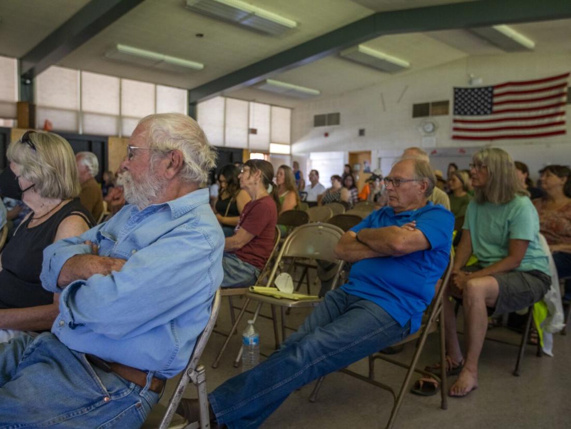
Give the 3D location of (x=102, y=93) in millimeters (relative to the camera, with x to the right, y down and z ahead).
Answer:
(-4909, -3233, 12101)

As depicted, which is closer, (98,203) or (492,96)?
(98,203)

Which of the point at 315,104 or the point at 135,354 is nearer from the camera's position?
the point at 135,354

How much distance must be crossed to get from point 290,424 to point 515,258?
1.68 meters

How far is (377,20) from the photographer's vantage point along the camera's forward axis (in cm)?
876

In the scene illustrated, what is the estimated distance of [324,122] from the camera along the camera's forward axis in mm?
15727

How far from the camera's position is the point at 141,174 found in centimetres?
144

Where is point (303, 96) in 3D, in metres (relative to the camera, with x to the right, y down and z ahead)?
(0.60, -3.87, 14.88)

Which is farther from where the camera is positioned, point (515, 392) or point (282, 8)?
point (282, 8)

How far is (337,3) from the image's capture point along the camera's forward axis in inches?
333

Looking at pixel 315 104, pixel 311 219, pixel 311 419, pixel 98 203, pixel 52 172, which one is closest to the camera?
pixel 52 172

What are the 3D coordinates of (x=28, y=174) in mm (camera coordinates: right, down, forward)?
(-1065, -164, 1872)

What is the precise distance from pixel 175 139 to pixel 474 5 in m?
7.86

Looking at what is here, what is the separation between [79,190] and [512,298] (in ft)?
8.11

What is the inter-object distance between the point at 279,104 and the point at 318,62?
4.49 metres

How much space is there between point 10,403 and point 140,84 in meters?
12.9

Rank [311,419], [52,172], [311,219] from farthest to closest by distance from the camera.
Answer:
[311,219]
[311,419]
[52,172]

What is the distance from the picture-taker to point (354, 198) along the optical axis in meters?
9.24

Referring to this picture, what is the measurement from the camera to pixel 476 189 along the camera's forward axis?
3.02 m

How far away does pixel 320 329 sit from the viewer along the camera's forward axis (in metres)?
2.01

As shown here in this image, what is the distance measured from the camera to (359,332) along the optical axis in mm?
2027

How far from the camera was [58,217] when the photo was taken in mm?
1856

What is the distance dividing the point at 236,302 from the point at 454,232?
2176mm
